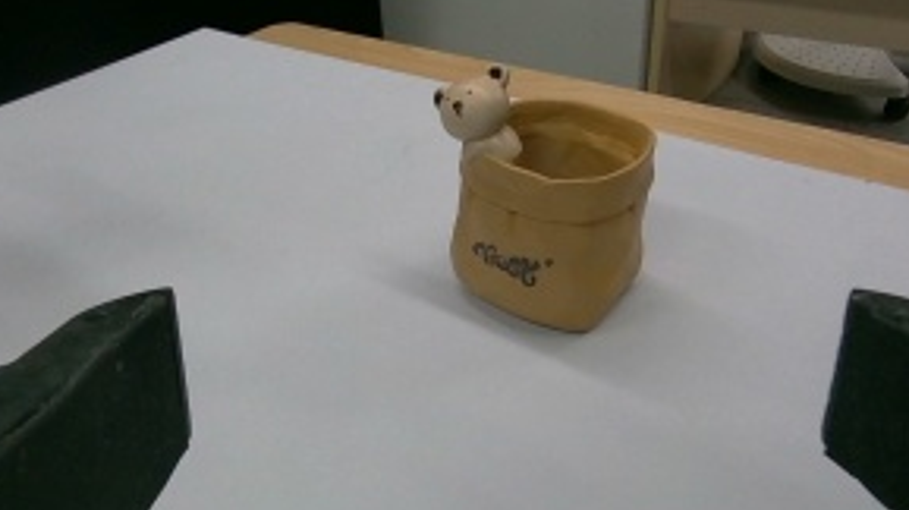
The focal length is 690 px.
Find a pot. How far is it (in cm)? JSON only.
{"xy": [552, 215], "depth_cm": 25.7}
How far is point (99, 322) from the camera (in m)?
0.08
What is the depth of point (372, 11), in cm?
165.9
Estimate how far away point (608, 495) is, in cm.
22.7
